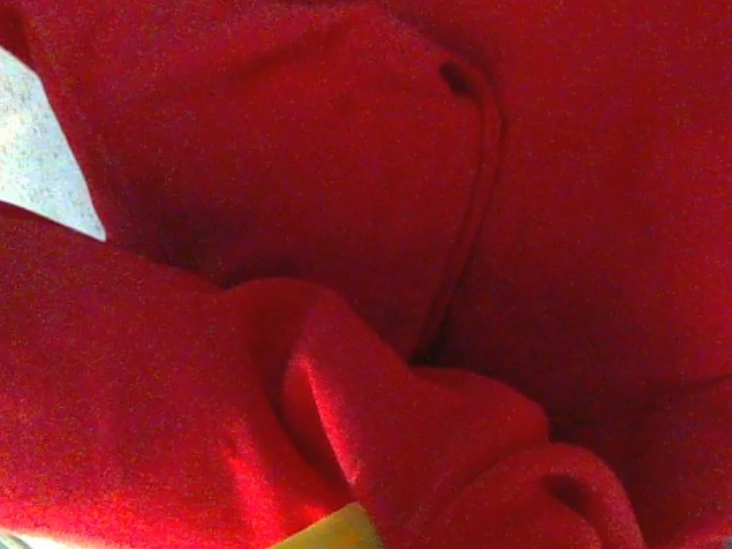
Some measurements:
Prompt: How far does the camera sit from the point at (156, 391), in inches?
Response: 5 in

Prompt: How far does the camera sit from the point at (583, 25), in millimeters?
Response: 146 mm

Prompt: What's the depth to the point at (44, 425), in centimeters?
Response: 14 cm

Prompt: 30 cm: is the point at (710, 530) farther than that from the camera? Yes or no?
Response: no

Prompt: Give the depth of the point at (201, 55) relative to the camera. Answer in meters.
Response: 0.21 m

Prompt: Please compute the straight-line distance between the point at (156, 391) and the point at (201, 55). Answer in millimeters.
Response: 116 mm

